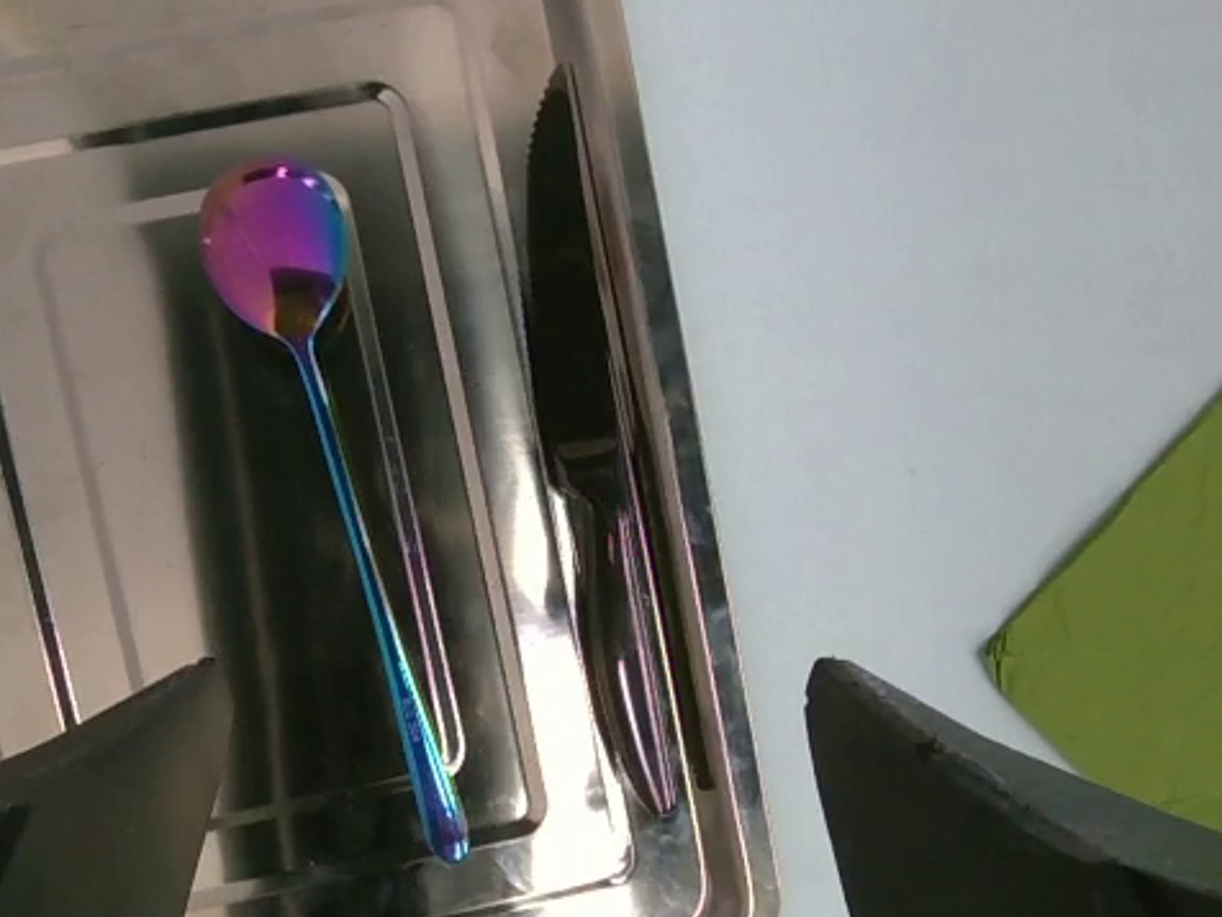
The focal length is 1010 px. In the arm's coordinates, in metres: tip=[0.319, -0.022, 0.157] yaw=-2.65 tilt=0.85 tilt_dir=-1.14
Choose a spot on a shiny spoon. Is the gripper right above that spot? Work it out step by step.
Shiny spoon: at (273, 222)
Where the gripper would land: (483, 607)
Gap right in the picture: about -0.057 m
Gap up in the picture: about 0.106 m
Picture right, in the arm's axes = (cos(yaw), sin(yaw)) = (cos(-2.65), sin(-2.65)) = (-0.882, -0.472)
Picture up, in the arm's axes = (-sin(yaw), cos(yaw)) = (0.472, -0.882)
Move = gap right * picture right + gap up * picture up = -0.057 * (-0.882, -0.472) + 0.106 * (0.472, -0.882) = (0.100, -0.067) m
New position = tip + move = (0.319, -0.022) + (0.100, -0.067) = (0.419, -0.089) m
Length of the move = sqrt(0.100^2 + (-0.067)^2) = 0.120 m
Lined up (within 0.02 m)? 0.120 >= 0.02, so no
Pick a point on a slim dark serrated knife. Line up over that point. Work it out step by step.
Slim dark serrated knife: at (571, 345)
Where the gripper would land: (483, 607)
Gap right in the picture: about 0.026 m
Gap up in the picture: about 0.076 m
Picture right, in the arm's axes = (cos(yaw), sin(yaw)) = (cos(-2.65), sin(-2.65)) = (-0.882, -0.472)
Picture up, in the arm's axes = (-sin(yaw), cos(yaw)) = (0.472, -0.882)
Move = gap right * picture right + gap up * picture up = 0.026 * (-0.882, -0.472) + 0.076 * (0.472, -0.882) = (0.013, -0.079) m
New position = tip + move = (0.319, -0.022) + (0.013, -0.079) = (0.332, -0.101) m
Length of the move = sqrt(0.013^2 + (-0.079)^2) = 0.080 m
Already lined up (within 0.02 m)? 0.080 >= 0.02, so no
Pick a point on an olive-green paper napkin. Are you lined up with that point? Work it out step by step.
Olive-green paper napkin: at (1174, 658)
Where the gripper would land: (483, 607)
Gap right in the picture: about 0.216 m
Gap up in the picture: about -0.019 m
Picture right, in the arm's axes = (cos(yaw), sin(yaw)) = (cos(-2.65), sin(-2.65)) = (-0.882, -0.472)
Picture up, in the arm's axes = (-sin(yaw), cos(yaw)) = (0.472, -0.882)
Move = gap right * picture right + gap up * picture up = 0.216 * (-0.882, -0.472) + (-0.019) * (0.472, -0.882) = (-0.199, -0.085) m
New position = tip + move = (0.319, -0.022) + (-0.199, -0.085) = (0.120, -0.107) m
Length of the move = sqrt((-0.199)^2 + (-0.085)^2) = 0.216 m
Lined up (within 0.02 m)? 0.216 >= 0.02, so no
